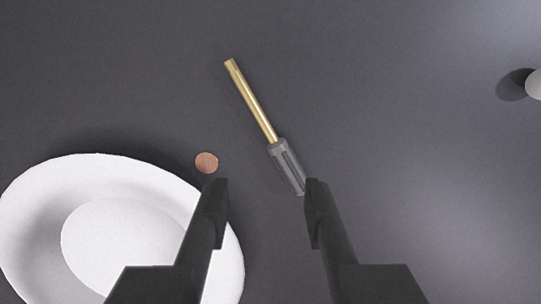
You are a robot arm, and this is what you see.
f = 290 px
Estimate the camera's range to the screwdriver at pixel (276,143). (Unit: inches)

About 9.9 in from the camera.

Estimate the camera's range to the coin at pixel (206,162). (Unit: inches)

About 10.9 in from the camera.

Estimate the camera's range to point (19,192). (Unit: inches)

About 10.7 in from the camera.

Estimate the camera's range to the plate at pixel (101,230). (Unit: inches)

About 12.1 in from the camera.

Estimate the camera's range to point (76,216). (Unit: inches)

About 11.9 in from the camera.

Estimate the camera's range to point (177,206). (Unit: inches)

About 11.3 in from the camera.

